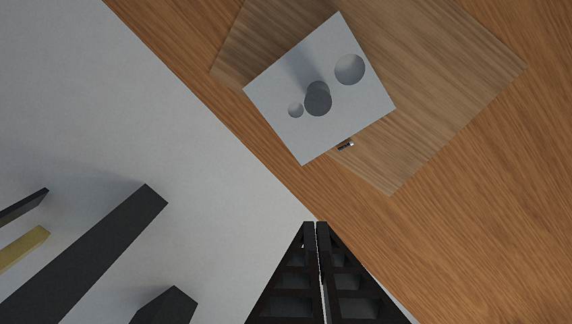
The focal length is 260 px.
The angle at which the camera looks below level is 64°.
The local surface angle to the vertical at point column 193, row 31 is 90°.
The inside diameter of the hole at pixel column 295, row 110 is 1 inch.
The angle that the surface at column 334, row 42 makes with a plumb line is 90°.
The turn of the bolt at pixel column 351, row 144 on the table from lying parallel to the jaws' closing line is 32°.
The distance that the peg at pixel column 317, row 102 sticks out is 3 inches.
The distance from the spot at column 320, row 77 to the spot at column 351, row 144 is 5 inches.
